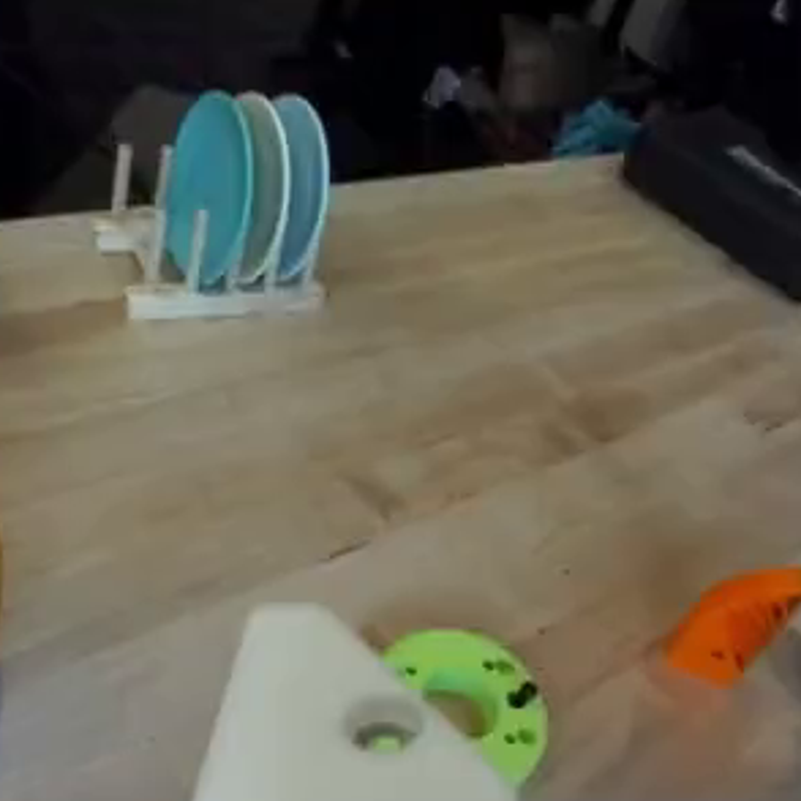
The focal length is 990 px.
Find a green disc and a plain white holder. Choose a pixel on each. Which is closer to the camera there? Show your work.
Green disc: at (450, 663), depth ≈ 47.8 cm
Plain white holder: at (164, 298), depth ≈ 60.3 cm
Depths: 47.8 < 60.3
Closer: green disc
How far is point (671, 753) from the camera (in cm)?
50.8
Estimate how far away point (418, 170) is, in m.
2.45
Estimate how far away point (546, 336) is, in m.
0.74
